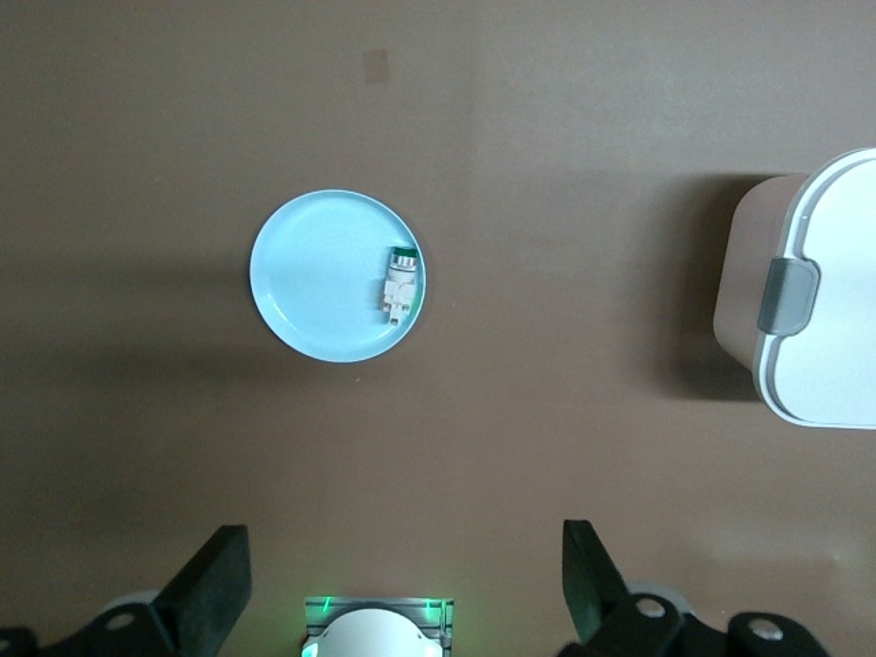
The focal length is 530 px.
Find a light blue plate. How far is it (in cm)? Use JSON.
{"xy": [308, 293], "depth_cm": 57.7}
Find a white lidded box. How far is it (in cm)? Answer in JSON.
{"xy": [828, 303], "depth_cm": 43.6}
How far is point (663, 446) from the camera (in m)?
0.646
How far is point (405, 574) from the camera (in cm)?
69.3
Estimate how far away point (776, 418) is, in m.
0.638
